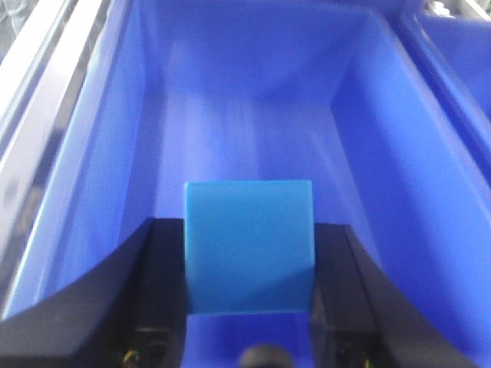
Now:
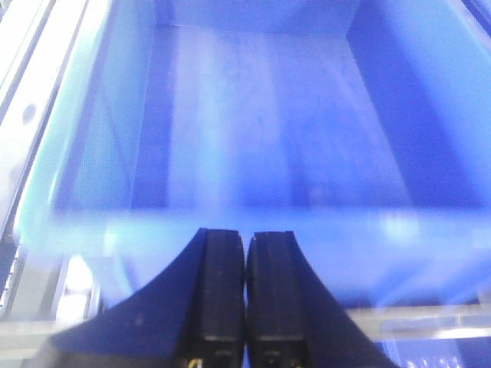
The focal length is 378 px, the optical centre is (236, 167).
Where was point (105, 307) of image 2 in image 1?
out of view
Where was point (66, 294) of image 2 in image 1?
out of view
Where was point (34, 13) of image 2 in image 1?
[22, 71]
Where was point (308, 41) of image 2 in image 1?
[294, 110]
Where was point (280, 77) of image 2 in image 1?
[265, 149]
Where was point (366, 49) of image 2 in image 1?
[349, 125]
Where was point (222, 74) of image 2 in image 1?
[207, 144]
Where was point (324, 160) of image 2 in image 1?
hidden
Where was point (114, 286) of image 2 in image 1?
out of view
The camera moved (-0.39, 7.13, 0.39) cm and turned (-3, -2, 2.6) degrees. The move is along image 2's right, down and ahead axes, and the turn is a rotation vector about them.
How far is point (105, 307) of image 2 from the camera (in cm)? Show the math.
Same point in image 1: out of view, so can't triangulate
Depth ≈ 33.7 cm
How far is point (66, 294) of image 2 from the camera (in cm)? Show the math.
Same point in image 1: out of view, so can't triangulate
Depth ≈ 35.2 cm
